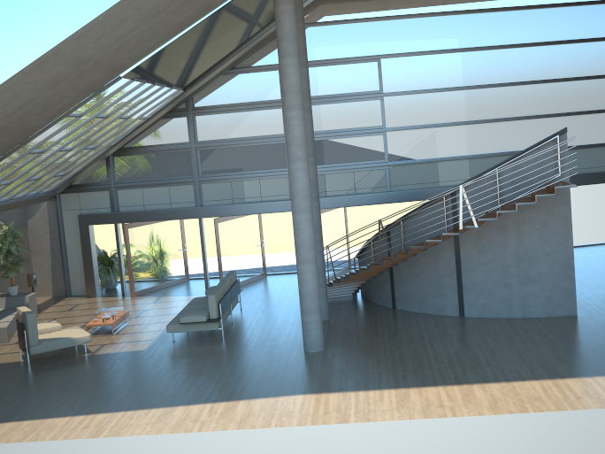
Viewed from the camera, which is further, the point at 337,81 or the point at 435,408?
the point at 337,81

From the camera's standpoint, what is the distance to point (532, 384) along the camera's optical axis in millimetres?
11615

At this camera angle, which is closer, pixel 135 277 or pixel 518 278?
pixel 518 278

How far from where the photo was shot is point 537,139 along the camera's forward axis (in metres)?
20.4

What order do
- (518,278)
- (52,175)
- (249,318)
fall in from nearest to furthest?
1. (518,278)
2. (249,318)
3. (52,175)

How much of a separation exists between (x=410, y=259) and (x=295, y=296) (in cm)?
390

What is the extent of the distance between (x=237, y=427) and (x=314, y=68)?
11.3 metres

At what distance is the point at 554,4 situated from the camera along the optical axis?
1997 cm

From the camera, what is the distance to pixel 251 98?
20141 mm

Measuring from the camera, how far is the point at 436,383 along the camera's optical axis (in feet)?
39.5

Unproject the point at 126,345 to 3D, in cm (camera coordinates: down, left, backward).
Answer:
(239, 357, -1600)

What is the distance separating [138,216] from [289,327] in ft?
21.3

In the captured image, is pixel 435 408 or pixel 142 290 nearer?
pixel 435 408

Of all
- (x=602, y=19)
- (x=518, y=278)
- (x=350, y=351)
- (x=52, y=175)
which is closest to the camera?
(x=350, y=351)

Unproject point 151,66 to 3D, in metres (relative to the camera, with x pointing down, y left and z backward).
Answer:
(-2.99, 2.82, -14.59)

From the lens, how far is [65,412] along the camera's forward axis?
12.2 metres

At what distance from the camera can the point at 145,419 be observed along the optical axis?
11.6 metres

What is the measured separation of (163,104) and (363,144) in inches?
203

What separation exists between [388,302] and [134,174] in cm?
801

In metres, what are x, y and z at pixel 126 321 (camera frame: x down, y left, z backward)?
(2.14, 3.97, -17.88)

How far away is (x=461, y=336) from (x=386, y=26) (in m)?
8.92

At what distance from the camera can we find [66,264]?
863 inches

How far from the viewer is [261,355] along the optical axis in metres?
14.4
